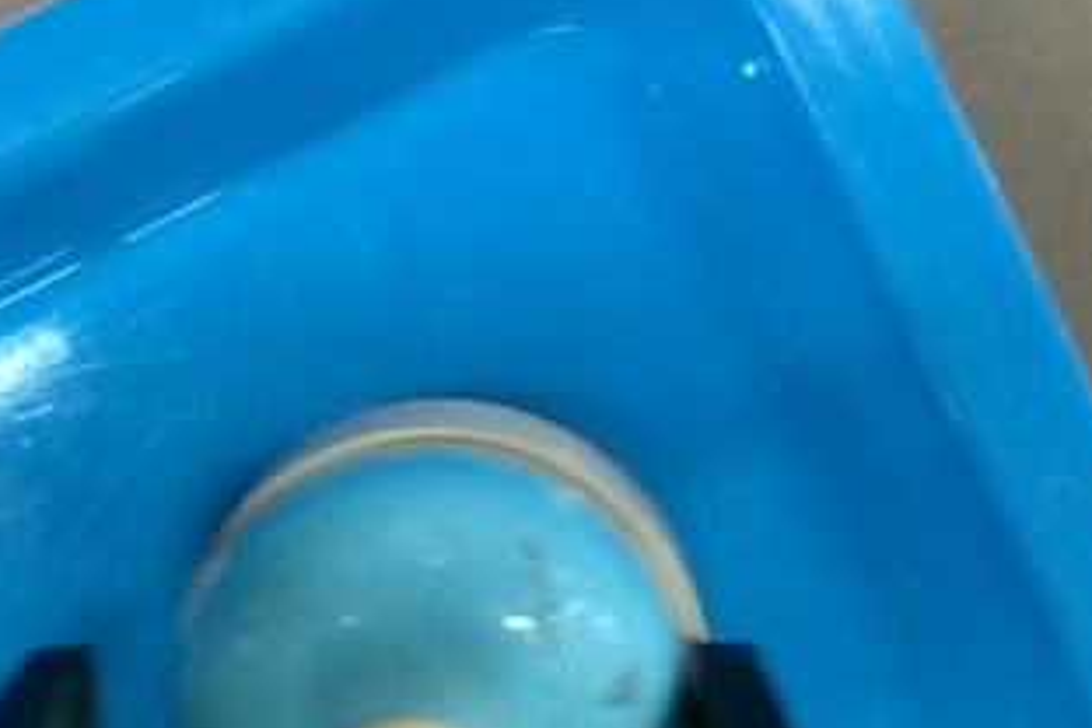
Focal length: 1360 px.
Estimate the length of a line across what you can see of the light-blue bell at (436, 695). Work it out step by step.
Real span ≈ 5.5 cm
Opposite edges: (184, 678), (680, 712)
Span in pixels = √((680 - 184)² + (712 - 678)²) = 497 px
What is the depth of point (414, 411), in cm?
16.8
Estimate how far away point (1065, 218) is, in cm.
16.6
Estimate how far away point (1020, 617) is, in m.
0.146
